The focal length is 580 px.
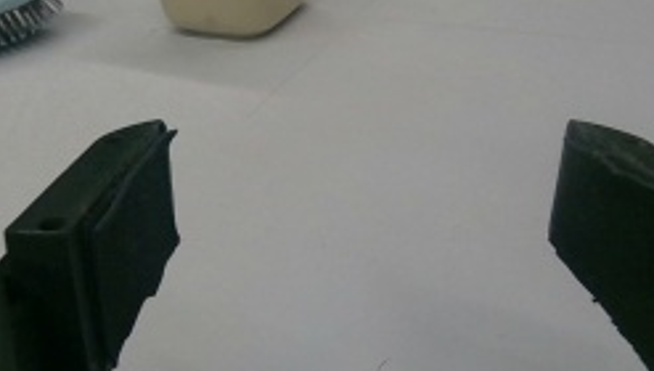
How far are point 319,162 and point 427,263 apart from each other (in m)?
0.07

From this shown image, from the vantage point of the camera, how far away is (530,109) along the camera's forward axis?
0.857 feet

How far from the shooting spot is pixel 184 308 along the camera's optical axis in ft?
0.60

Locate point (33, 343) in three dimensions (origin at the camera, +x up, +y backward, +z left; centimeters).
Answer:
(-1.9, -6.9, 3.5)

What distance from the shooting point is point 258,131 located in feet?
0.86

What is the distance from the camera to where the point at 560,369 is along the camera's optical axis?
0.522 ft

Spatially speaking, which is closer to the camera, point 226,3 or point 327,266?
point 327,266

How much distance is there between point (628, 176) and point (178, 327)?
0.454 ft

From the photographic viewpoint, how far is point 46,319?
0.225ft

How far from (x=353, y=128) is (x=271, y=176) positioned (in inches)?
1.88

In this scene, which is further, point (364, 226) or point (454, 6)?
point (454, 6)

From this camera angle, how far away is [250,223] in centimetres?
21.3

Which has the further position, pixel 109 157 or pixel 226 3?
pixel 226 3

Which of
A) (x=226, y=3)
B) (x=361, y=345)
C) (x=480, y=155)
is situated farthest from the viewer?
(x=226, y=3)

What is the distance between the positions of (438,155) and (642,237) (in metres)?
0.16

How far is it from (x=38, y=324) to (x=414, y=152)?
7.46 inches

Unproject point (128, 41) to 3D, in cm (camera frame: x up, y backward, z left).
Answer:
(9.3, -36.1, 12.8)

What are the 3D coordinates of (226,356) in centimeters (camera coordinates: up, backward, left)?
(-4.9, -16.9, 2.9)

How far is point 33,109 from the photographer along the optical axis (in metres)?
0.30

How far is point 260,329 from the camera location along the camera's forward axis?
17.6 centimetres

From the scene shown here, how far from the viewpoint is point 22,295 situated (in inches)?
2.65

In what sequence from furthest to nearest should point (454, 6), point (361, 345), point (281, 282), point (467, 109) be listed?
point (454, 6)
point (467, 109)
point (281, 282)
point (361, 345)

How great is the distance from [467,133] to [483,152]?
1.5 centimetres
